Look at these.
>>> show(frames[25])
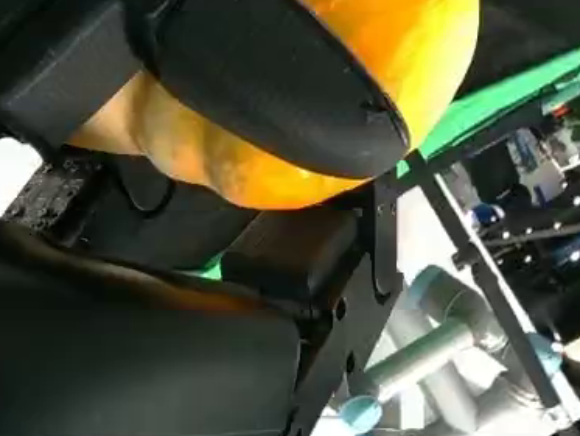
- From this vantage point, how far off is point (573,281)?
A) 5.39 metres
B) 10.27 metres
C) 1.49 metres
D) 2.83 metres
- A
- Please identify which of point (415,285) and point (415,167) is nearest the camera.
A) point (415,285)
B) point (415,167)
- B
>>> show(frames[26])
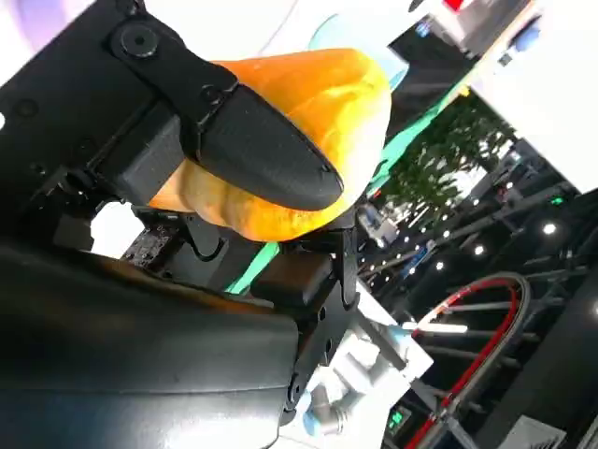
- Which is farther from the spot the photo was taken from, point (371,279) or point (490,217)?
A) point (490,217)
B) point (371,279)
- B
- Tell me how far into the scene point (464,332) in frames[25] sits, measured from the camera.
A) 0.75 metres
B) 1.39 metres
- B
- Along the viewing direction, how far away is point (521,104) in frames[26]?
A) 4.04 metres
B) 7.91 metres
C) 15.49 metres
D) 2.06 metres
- D
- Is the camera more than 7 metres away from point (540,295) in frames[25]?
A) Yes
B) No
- B
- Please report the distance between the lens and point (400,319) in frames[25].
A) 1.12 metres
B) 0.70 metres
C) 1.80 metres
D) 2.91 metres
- C
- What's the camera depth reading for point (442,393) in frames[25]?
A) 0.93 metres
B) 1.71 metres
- B
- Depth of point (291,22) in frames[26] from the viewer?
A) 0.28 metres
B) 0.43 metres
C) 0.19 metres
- A
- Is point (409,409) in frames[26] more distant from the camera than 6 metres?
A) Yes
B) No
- B
